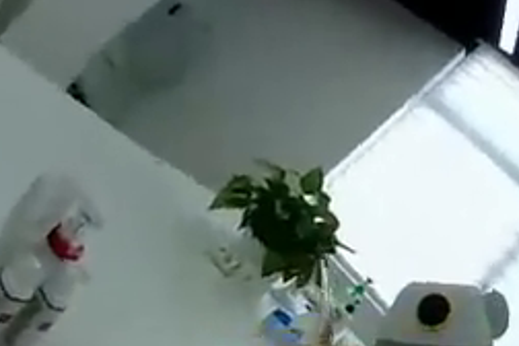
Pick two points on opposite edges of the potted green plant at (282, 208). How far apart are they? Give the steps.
True size: about 31.4 cm
Edges: (258, 176), (324, 265)
Size in pixels = sqrt((324 - 258)^2 + (265 - 176)^2) = 111 px
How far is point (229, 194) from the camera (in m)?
1.213
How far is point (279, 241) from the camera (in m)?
1.104
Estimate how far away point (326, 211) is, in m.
1.173
